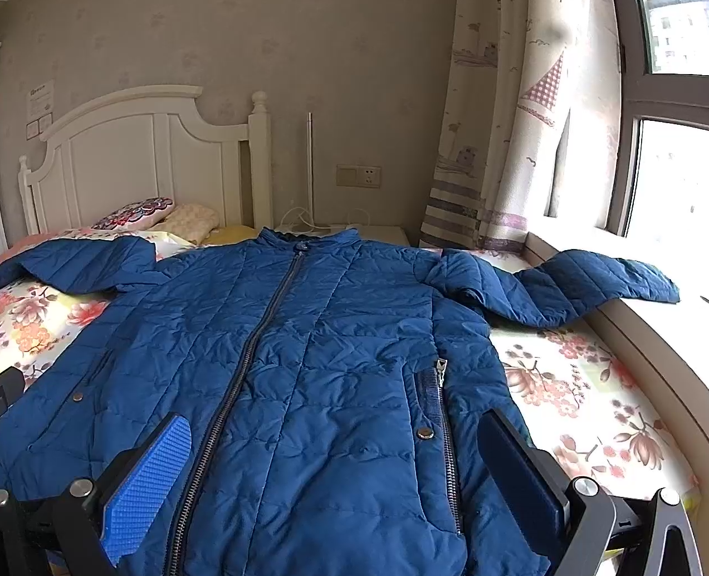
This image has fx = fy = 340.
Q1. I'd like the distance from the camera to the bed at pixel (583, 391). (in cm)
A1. Depth: 28.9cm.

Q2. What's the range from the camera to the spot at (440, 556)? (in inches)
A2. 5.3in or so.

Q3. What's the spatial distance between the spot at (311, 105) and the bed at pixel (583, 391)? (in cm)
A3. roughly 128.2cm

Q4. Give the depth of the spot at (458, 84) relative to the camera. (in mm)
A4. About 953mm from the camera.

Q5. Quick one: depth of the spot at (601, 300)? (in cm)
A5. About 36.1cm from the camera.

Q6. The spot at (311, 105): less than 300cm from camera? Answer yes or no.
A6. yes

